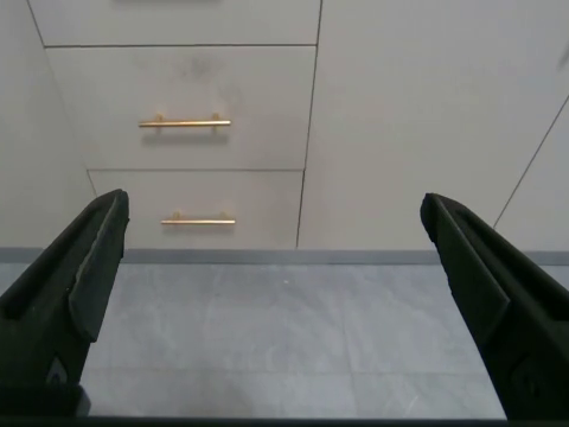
the drawers at (x=187, y=113) observed depth: 59.8 cm
d(pixel (x=251, y=276), the drawers at (x=187, y=113)): 42.5 cm
measured depth of pixel (x=513, y=138): 68.2 cm
depth reading for pixel (x=94, y=45): 52.2 cm
deeper of pixel (x=251, y=276) and pixel (x=279, y=152): pixel (x=251, y=276)
pixel (x=443, y=395) z-depth: 73.6 cm
depth reading for pixel (x=120, y=25): 50.7 cm
